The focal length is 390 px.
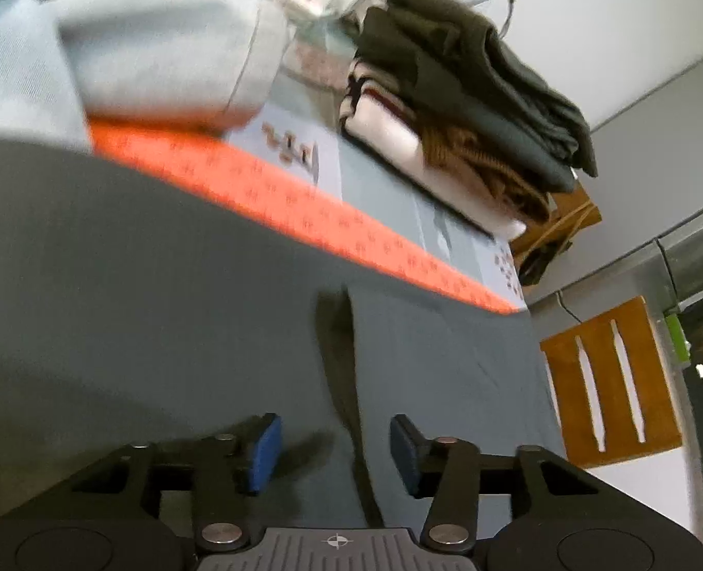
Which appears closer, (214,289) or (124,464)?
(124,464)

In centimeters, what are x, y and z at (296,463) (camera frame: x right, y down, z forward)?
(-2.5, 7.9, 15.9)

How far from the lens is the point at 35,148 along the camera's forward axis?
10.3cm

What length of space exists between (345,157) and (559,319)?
1.039 m

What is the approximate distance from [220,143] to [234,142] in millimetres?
15

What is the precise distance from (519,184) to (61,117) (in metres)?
0.400

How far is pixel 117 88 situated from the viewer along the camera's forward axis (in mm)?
171

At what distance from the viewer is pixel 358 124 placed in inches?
13.37

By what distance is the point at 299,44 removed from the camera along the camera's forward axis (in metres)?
0.430

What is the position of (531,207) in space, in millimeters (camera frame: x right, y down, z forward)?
(205, -94, 403)

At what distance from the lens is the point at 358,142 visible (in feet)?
1.234

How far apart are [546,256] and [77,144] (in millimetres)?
977

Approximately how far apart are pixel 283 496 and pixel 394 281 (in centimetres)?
15.5

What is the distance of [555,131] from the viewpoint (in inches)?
13.32

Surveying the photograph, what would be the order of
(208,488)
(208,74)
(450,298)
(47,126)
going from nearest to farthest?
(208,488), (47,126), (208,74), (450,298)

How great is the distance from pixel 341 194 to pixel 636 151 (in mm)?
1200

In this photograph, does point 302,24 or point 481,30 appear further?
point 302,24

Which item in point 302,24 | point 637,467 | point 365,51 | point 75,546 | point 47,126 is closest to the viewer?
point 75,546

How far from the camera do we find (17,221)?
95mm

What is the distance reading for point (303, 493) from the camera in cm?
15.5

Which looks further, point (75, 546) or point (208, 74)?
point (208, 74)

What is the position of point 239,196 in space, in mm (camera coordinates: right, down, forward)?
(-70, -58, 235)

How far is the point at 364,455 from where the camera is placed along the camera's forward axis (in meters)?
0.184
